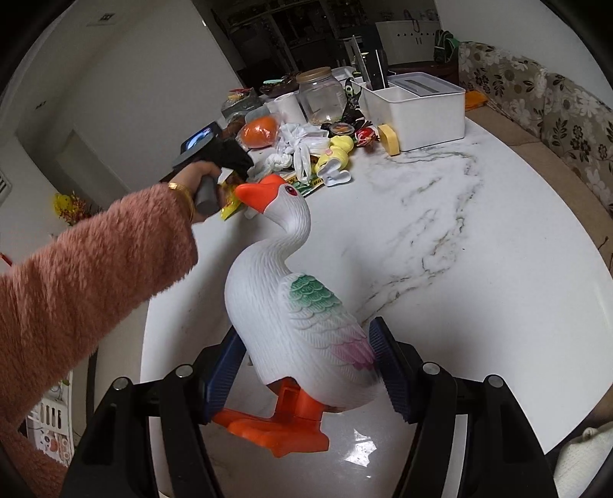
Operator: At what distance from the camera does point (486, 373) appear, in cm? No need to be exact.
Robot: It's 17 centimeters away.
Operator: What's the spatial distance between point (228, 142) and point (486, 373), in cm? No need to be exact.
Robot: 47 centimeters
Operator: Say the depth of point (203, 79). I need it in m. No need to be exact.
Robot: That's 2.02 meters.
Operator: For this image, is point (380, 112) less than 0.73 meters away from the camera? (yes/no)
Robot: yes
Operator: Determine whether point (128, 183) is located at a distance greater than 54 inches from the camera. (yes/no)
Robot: yes
